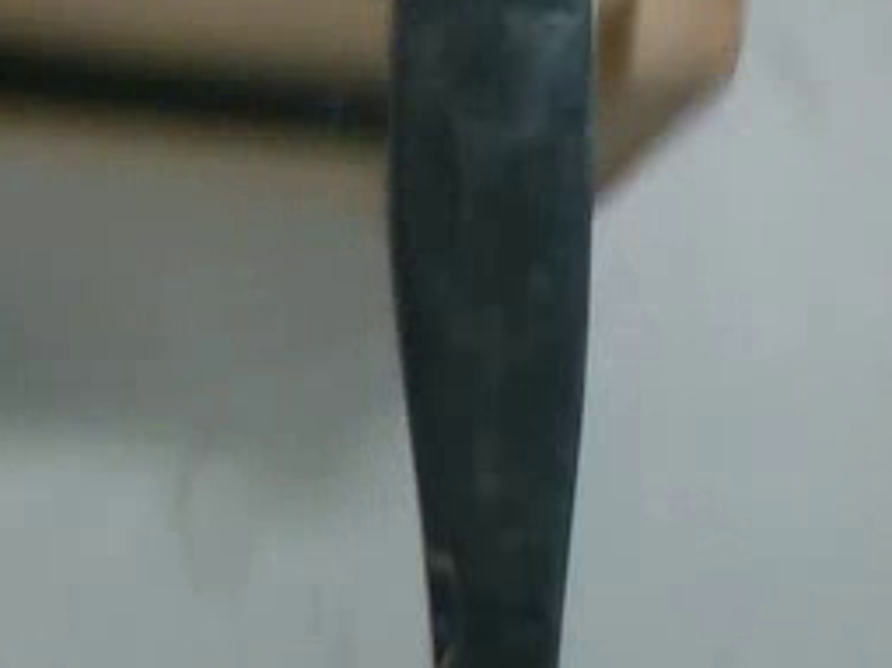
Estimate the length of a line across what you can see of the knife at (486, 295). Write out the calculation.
Actual span ~ 1.5 cm
Edge pixels: (393, 295), (589, 295)
Span in the image = 589 - 393 = 196 px
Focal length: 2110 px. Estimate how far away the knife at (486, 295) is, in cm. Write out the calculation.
Distance = focal length * actual span / span in the image = 2110 * 1.5 / 196 = 16.1 cm
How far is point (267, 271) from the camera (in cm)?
42.1
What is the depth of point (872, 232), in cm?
43.7
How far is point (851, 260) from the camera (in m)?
0.435
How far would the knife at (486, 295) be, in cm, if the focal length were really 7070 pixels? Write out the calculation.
Distance = focal length * actual span / span in the image = 7070 * 1.5 / 196 = 54.1 cm
